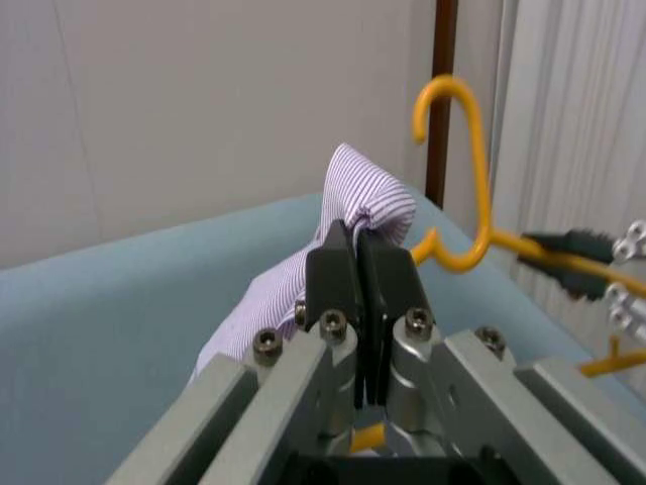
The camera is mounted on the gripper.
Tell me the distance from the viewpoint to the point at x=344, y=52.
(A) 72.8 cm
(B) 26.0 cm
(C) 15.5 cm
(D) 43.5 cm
(A)
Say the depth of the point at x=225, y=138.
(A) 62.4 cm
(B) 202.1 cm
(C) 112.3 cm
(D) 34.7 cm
(A)
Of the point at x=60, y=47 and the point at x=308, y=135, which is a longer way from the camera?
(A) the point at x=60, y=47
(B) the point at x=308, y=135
(B)
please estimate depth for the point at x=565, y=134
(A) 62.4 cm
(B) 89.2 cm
(B)
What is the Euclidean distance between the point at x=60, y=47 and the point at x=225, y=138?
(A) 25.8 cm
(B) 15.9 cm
(A)
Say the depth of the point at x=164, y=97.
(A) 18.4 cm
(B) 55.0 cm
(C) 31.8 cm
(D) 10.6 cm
(B)
